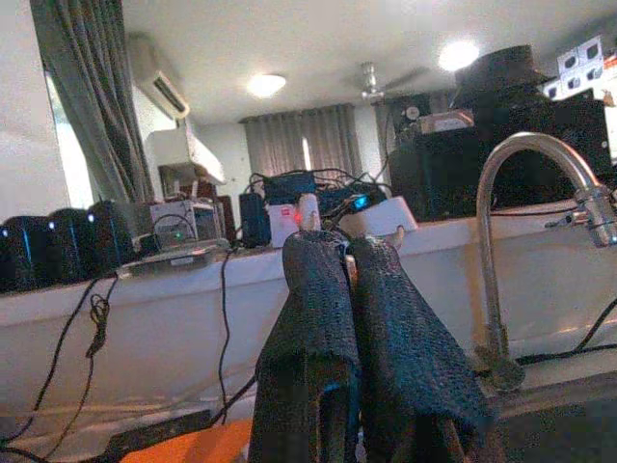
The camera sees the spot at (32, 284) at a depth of 54.4 cm.
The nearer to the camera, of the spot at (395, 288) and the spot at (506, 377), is the spot at (395, 288).
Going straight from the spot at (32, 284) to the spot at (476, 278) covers 63.7 cm.
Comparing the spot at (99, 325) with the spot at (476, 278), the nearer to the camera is the spot at (99, 325).
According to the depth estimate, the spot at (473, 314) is 56.4 cm from the camera.
